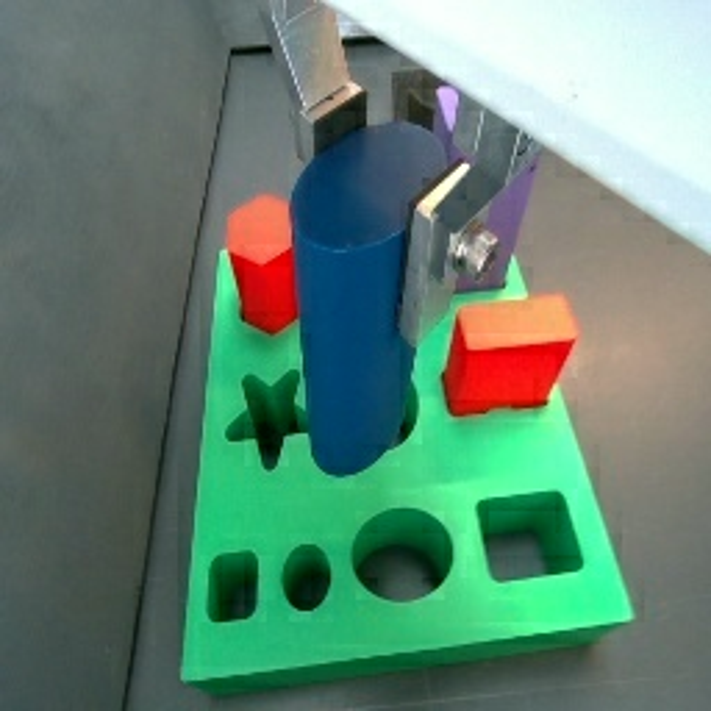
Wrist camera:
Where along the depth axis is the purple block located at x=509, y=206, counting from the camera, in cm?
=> 27.6
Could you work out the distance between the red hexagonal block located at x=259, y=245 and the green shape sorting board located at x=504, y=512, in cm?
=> 19.5
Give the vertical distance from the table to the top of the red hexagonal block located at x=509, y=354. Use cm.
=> 10.3
